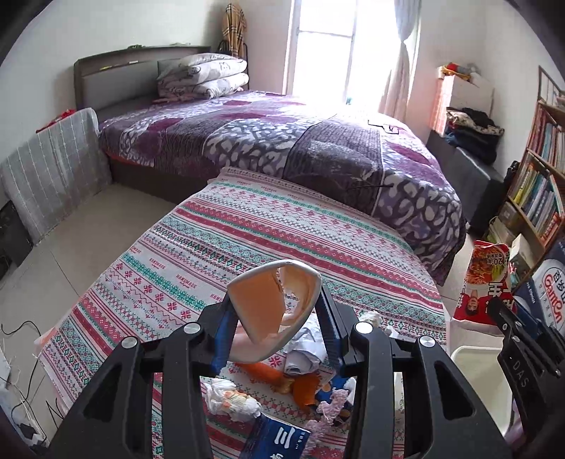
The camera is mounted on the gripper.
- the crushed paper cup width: 1.4 inches
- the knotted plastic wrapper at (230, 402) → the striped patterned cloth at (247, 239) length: 11.1 inches
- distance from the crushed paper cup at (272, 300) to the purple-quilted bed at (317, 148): 21.7 inches
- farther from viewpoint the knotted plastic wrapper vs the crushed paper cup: the knotted plastic wrapper
